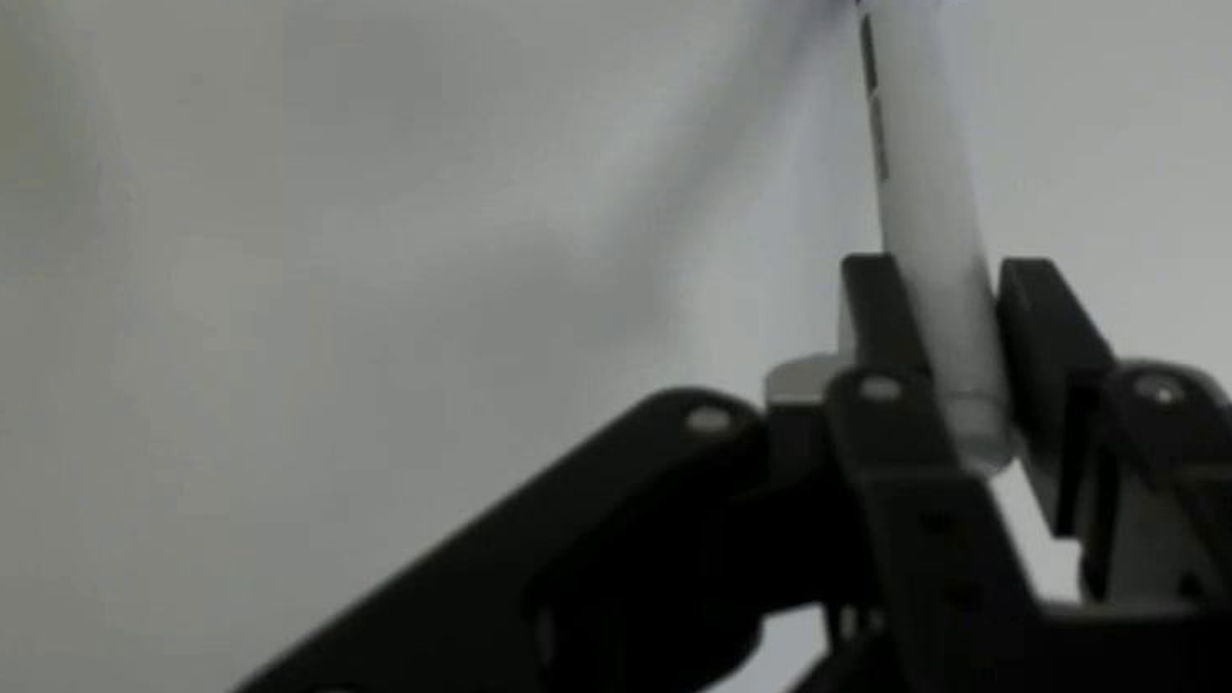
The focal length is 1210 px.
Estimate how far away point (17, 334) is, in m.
0.176
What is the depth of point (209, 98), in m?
0.188
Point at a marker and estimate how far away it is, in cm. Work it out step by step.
Pixel: (920, 148)
Endpoints: (876, 178), (968, 168)
Size in the image = sqrt((968 - 876)^2 + (178 - 168)^2) = 93 px
Actual size: about 1.4 cm
Depth = focal length * actual size / size in the image = 1210 * 1.4 / 93 = 18.2 cm
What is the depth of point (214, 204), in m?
0.188
